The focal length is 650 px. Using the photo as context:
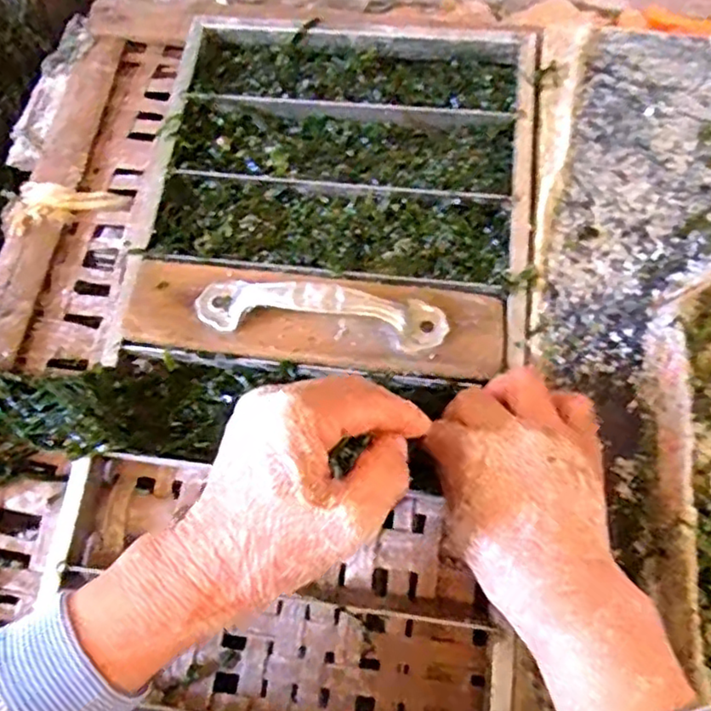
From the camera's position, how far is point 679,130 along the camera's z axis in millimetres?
433

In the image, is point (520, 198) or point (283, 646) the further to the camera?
point (520, 198)

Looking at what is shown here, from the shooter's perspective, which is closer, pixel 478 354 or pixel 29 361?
pixel 478 354

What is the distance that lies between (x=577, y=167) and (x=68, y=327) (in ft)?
1.126

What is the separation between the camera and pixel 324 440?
0.250m

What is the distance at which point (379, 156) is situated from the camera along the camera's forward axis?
1.466ft

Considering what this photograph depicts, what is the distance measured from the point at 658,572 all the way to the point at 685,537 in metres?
0.029

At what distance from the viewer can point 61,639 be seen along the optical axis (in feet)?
0.771

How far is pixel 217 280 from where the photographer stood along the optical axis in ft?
1.294

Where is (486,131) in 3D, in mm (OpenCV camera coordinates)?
(88, -151, 440)

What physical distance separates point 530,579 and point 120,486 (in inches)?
9.31

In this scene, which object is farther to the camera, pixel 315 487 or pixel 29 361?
pixel 29 361

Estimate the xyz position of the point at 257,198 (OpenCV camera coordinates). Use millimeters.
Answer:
(-65, -104, 433)

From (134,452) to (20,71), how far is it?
20.40 inches

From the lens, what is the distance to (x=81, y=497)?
1.172 ft

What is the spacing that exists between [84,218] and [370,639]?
0.330m

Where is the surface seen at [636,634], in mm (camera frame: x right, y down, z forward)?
(110, 109, 256)

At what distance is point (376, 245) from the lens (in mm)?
418

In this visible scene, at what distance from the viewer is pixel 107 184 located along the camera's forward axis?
46.3cm

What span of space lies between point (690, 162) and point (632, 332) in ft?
0.436

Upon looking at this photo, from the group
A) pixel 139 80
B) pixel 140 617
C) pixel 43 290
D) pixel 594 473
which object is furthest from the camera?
pixel 139 80

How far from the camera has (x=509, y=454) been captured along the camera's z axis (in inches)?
11.44

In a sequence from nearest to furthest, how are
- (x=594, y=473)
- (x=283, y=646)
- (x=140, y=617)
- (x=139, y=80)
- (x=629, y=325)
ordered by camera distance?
(x=140, y=617) < (x=594, y=473) < (x=283, y=646) < (x=629, y=325) < (x=139, y=80)
